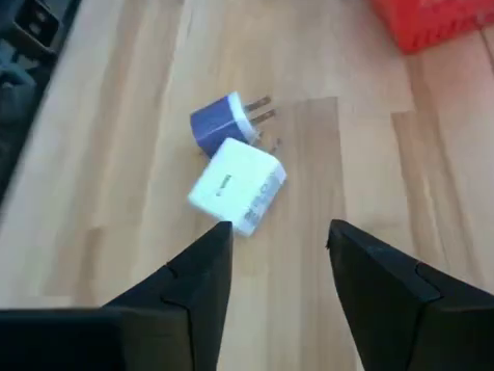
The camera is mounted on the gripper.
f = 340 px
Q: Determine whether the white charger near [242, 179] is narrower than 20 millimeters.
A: No.
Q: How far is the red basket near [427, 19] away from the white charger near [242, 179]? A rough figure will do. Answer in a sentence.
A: The straight-line distance between the red basket near [427, 19] and the white charger near [242, 179] is 138 millimeters.
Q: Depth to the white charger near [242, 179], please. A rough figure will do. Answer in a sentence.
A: The camera sees the white charger near [242, 179] at a depth of 187 millimeters.
